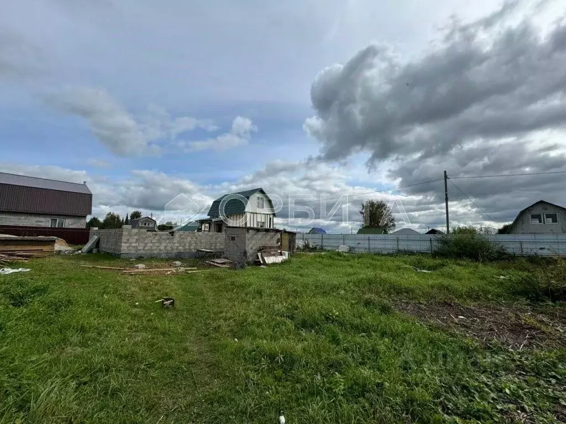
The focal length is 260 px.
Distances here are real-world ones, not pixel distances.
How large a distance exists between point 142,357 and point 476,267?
1475 centimetres

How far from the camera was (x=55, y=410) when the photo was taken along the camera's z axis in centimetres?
230

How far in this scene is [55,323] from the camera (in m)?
4.03

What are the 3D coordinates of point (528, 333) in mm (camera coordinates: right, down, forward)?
(4421, 2198, 4664)

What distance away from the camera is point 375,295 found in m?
6.93

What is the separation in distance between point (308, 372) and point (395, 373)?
40.8 inches

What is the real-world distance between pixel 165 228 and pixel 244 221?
7.80 metres

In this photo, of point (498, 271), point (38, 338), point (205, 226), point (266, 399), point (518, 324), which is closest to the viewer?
point (266, 399)

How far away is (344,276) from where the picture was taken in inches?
388

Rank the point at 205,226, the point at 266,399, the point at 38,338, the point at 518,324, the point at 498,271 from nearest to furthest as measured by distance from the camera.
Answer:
the point at 266,399 → the point at 38,338 → the point at 518,324 → the point at 498,271 → the point at 205,226

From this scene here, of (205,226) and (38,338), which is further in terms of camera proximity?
(205,226)

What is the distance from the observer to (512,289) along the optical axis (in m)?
8.00

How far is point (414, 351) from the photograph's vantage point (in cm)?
366

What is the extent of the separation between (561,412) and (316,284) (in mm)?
5808

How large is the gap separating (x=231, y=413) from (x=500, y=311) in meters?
6.73

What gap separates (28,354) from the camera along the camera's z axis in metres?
2.99

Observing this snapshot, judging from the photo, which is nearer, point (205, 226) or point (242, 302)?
point (242, 302)

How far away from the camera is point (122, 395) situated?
2730 millimetres

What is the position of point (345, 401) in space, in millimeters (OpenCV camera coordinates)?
(650, 1960, 2678)

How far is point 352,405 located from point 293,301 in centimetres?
360

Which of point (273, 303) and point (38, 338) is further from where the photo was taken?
point (273, 303)

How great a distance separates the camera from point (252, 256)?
1364cm

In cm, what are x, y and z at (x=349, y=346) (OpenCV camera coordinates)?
(99, 202, 388)
